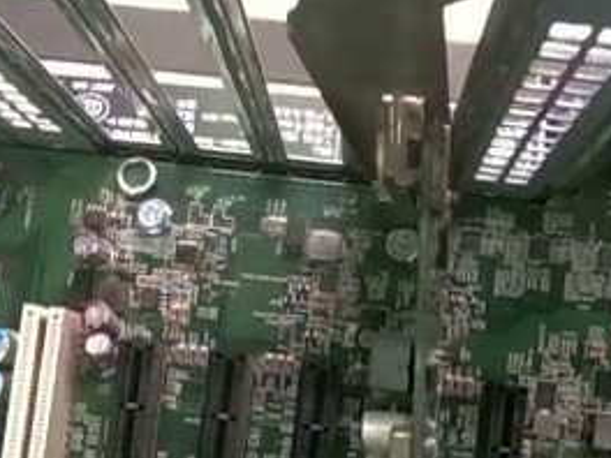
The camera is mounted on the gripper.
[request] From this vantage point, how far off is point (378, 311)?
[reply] 20.8 cm
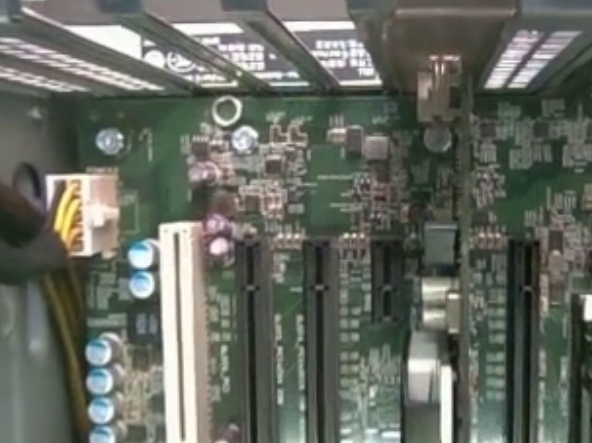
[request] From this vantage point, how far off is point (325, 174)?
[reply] 23.6 cm
